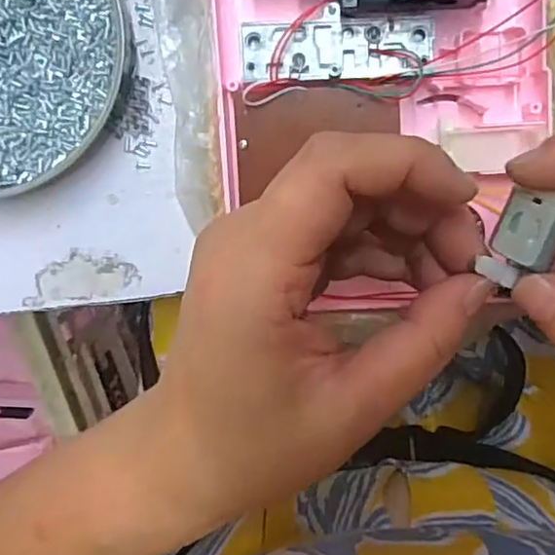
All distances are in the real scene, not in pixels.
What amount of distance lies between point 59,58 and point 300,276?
18.2 cm

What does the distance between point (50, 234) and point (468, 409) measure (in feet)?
0.806

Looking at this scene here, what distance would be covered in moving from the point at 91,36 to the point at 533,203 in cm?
20.0

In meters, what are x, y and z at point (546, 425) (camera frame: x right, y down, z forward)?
(0.157, 0.084, 0.345)

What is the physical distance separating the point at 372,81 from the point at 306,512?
0.205m

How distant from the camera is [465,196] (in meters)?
0.155

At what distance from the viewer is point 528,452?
0.344 meters

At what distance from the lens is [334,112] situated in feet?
0.775

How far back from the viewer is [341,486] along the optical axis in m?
0.306

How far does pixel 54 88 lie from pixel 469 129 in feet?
0.604

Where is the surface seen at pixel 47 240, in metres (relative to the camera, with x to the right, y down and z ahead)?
(-0.108, -0.020, 0.298)

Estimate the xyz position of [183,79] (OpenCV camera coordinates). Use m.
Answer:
(-0.038, -0.081, 0.239)

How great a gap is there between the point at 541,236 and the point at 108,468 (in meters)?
0.155

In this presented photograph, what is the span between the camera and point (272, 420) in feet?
0.533

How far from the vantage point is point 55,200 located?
29.2 cm

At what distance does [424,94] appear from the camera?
0.239 m

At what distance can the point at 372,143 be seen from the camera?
0.147 metres

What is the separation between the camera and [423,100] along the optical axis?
0.788 feet
